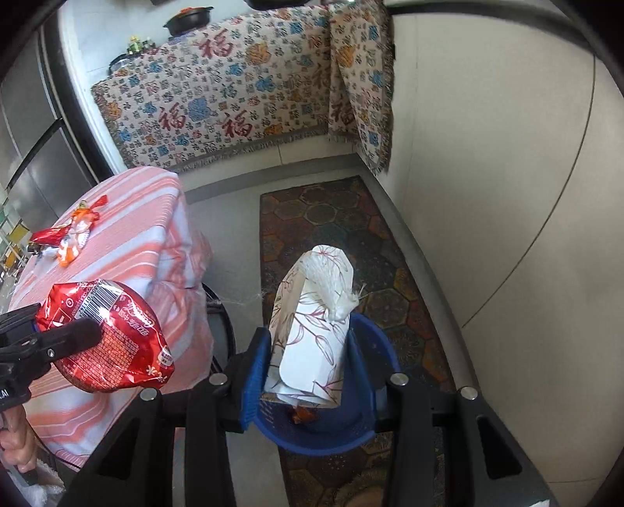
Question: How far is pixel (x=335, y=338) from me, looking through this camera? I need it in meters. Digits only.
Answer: 0.101

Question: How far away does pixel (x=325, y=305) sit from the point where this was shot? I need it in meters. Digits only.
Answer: 0.106

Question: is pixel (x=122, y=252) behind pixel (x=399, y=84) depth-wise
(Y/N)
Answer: N

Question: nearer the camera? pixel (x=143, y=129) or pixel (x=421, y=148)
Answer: pixel (x=421, y=148)

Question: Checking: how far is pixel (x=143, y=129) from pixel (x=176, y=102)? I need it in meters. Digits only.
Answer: 0.181

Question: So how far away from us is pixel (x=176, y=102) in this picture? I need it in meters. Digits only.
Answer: 0.622

